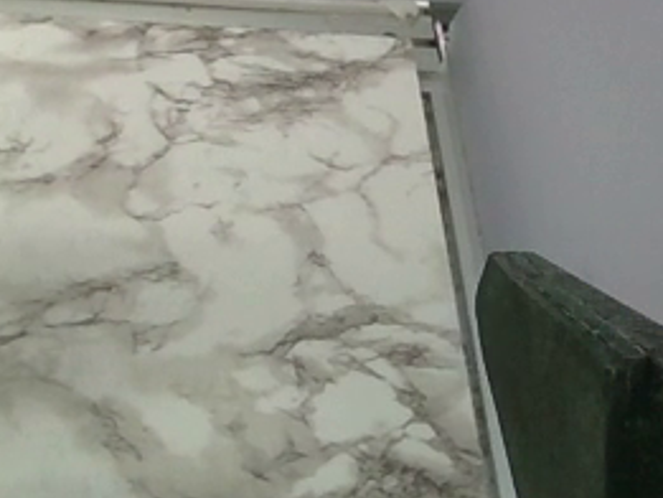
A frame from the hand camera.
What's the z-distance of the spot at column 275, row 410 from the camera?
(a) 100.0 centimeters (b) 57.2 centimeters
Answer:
b
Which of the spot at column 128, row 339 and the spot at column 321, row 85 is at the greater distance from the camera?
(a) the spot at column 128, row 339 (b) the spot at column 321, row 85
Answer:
b
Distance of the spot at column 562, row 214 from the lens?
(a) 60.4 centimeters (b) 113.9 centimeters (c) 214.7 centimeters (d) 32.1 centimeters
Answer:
a
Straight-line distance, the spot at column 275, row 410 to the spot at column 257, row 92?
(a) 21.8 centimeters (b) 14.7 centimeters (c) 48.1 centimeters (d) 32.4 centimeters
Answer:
a
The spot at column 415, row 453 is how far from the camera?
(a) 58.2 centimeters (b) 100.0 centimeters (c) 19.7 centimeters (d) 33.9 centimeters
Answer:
a
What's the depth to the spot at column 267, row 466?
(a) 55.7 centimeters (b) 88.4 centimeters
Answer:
a
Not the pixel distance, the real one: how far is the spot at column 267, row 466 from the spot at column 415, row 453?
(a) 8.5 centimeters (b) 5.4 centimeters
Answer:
a
